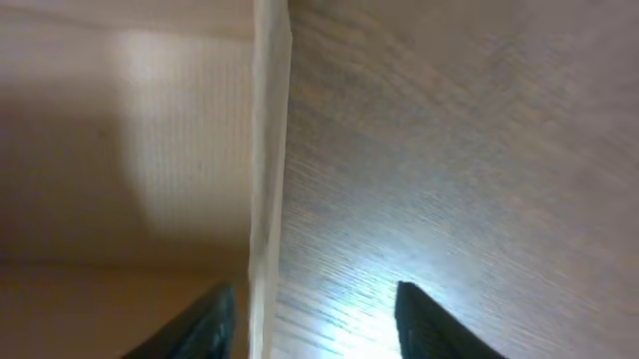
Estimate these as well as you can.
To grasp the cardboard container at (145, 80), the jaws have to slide left.
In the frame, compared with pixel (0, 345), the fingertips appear higher.
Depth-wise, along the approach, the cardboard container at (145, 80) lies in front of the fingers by 9.7cm.
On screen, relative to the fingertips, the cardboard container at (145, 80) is higher.
